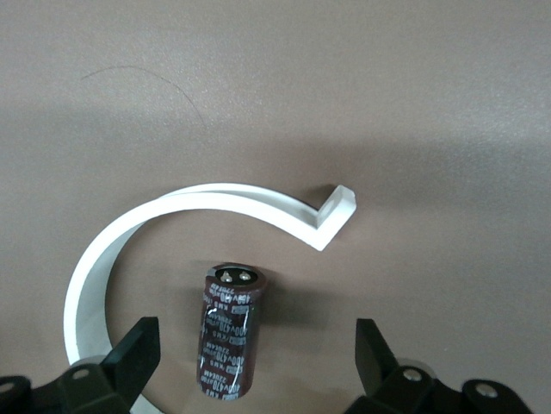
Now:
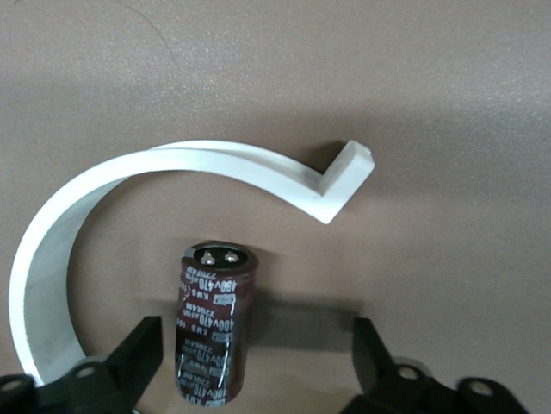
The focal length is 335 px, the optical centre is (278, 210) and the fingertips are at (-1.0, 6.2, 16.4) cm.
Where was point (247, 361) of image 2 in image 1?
[256, 363]
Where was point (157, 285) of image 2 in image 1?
[181, 299]
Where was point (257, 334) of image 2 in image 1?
[264, 341]
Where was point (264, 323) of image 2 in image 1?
[270, 331]
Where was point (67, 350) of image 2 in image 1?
[103, 351]
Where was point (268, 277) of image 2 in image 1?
[274, 292]
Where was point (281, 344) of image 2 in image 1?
[285, 349]
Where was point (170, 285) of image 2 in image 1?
[193, 299]
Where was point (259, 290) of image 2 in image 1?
[267, 302]
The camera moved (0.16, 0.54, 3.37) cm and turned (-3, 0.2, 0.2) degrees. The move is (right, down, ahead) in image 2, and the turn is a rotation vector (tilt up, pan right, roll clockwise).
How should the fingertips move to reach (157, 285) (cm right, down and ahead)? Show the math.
Same point in image 1: (181, 299)
Lens distortion: small
Corrected for the turn = (181, 299) rotated by (3, -0.2, -0.2) degrees = (181, 281)
Disparity in x = 181 - 157 = 24 px
Pixels from centre = 181 - 278 = -97 px
Depth = (focal length * move right - pixels from centre * move ahead) / disparity = (335 * 0.16 - (-97) * 3.37) / 24 = (53.6 - (-326.89)) / 24 = 380.49 / 24 = 15.9 cm
Right of the camera = (x - centre x) * depth / focal length = (157 - 278) * 15.9 / 335 = -5.7 cm
Down from the camera = (y - centre y) * depth / focal length = (285 - 210) * 15.9 / 335 = 3.6 cm
Offset = (right, down, depth) - fingertips = (-5.7, 3.6, 15.9) - (-1.0, 6.2, 16.4) = (-4.7, -2.6, -0.5) cm
Would closing now pinch that exact spot? no
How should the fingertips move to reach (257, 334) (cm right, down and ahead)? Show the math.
Same point in image 1: (264, 341)
Lens distortion: small
Corrected for the turn = (264, 341) rotated by (3, -0.2, -0.2) degrees = (264, 321)
Disparity in y = 321 - 334 = -13 px
Pixels from centre = 321 - 210 = 111 px
Depth = (focal length * move down - pixels from centre * move ahead) / disparity = (335 * 0.54 - 111 * 3.37) / (-13) = (180.9 - 374.07) / (-13) = -193.17 / (-13) = 14.9 cm
Right of the camera = (x - centre x) * depth / focal length = (257 - 278) * 14.9 / 335 = -0.9 cm
Down from the camera = (y - centre y) * depth / focal length = (334 - 210) * 14.9 / 335 = 5.5 cm
Offset = (right, down, depth) - fingertips = (-0.9, 5.5, 14.9) - (-1.0, 6.2, 16.4) = (0.1, -0.7, -1.5) cm
Would closing now pinch that exact spot? yes
